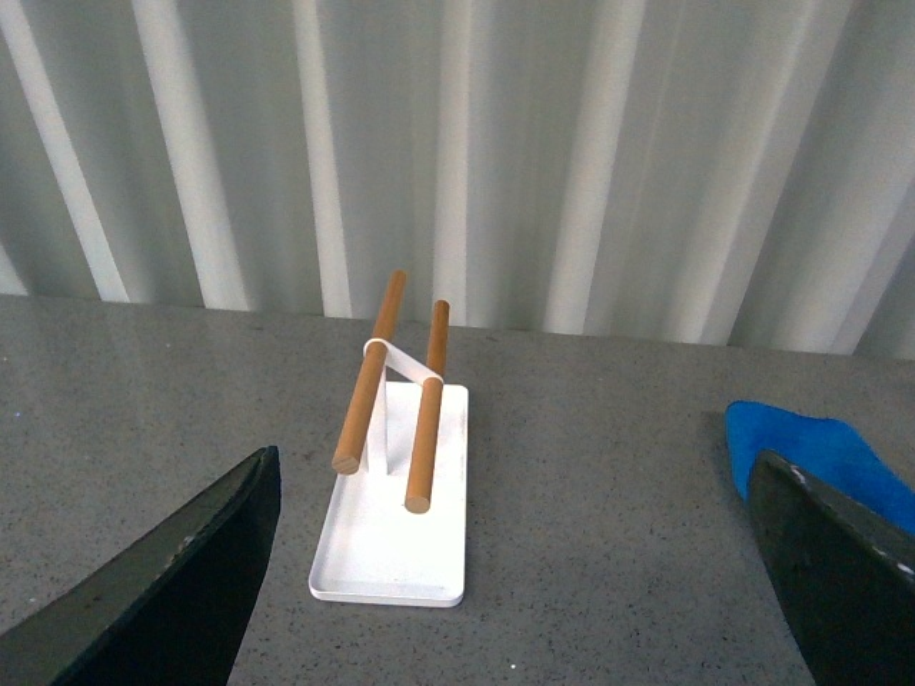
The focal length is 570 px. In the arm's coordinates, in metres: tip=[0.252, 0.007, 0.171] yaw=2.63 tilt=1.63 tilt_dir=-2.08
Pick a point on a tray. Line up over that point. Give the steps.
Tray: pixel (386, 565)
Where the gripper would land: below the image
Error right in the image ≈ -0.053 m
Error up in the image ≈ 0.217 m
Image right, in the arm's axes = (cos(yaw), sin(yaw)) = (cos(2.63), sin(2.63)) = (-0.872, 0.490)
Image up, in the arm's axes = (-sin(yaw), cos(yaw)) = (-0.490, -0.872)
Move = error right * image right + error up * image up = -0.053 * (-0.872, 0.490) + 0.217 * (-0.490, -0.872) = (-0.060, -0.215) m
New position = tip + move = (0.252, 0.007) + (-0.060, -0.215) = (0.192, -0.208) m
Distance to move = sqrt((-0.060)^2 + (-0.215)^2) = 0.223 m
Lined up before moving (within 0.02 m)? 0.223 >= 0.02, so no
